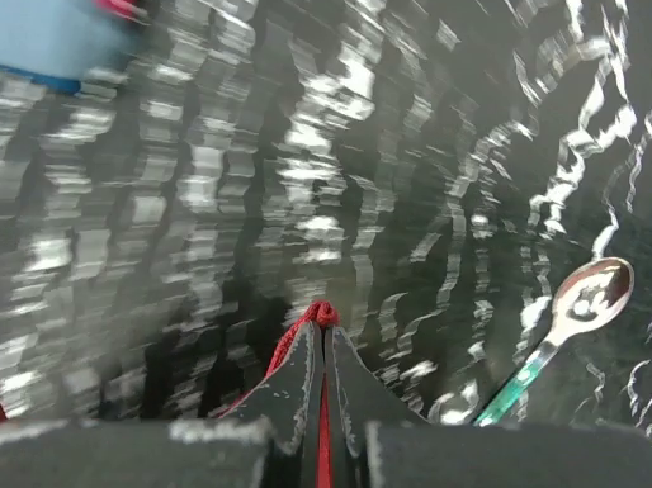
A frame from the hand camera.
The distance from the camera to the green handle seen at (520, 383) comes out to 378 mm.
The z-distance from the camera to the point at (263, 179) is 464 mm.
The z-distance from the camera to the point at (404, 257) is 418 mm.
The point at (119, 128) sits 519 mm from the camera.
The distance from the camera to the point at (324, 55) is 463 mm.
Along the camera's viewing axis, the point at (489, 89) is 416 mm out.
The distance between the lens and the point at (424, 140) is 426 mm.
